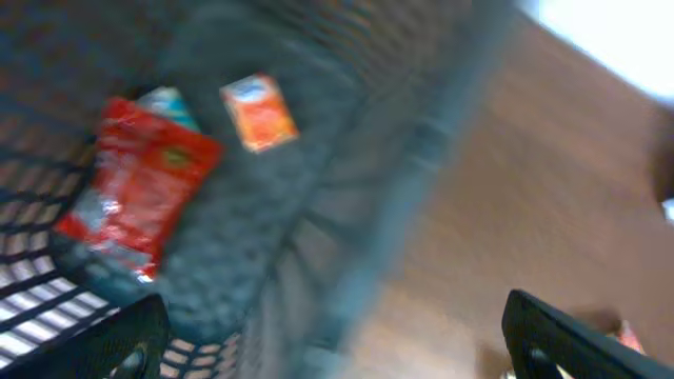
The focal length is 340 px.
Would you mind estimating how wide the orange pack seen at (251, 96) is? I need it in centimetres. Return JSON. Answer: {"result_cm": 5.9}
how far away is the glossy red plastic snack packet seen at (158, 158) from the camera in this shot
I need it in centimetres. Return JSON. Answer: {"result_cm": 34.6}
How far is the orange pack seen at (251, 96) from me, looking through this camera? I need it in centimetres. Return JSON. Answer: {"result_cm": 37.7}
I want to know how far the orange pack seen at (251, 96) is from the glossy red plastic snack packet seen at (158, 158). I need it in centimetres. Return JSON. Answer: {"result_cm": 11.6}
